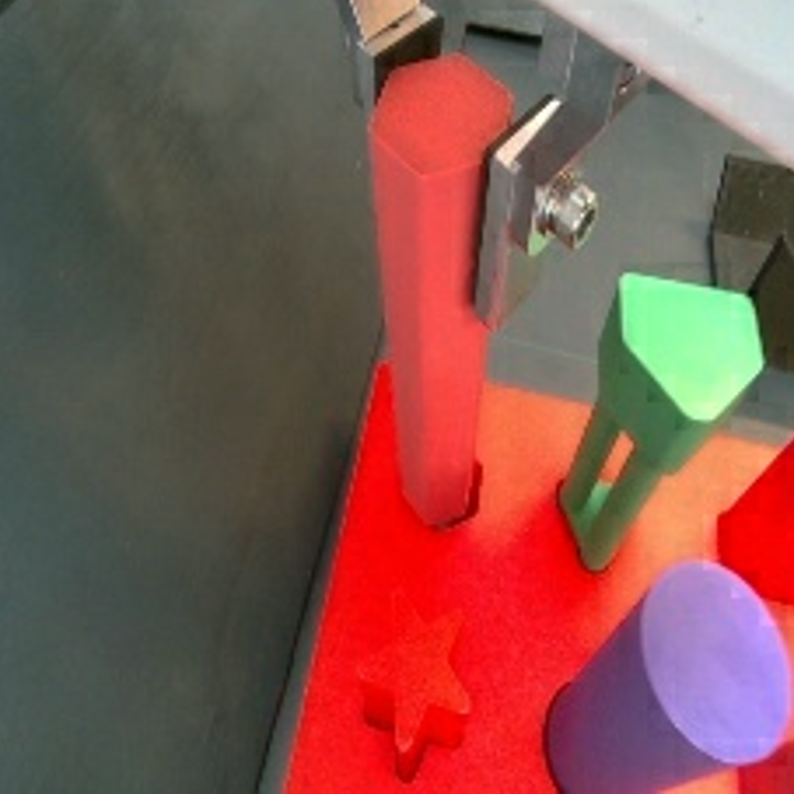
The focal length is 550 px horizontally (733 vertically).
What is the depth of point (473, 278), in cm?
13.7
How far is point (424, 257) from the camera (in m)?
0.127
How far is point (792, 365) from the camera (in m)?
0.334
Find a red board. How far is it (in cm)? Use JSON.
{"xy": [533, 617], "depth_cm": 22.2}
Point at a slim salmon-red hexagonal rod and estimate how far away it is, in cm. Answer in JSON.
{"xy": [435, 124], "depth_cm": 11.9}
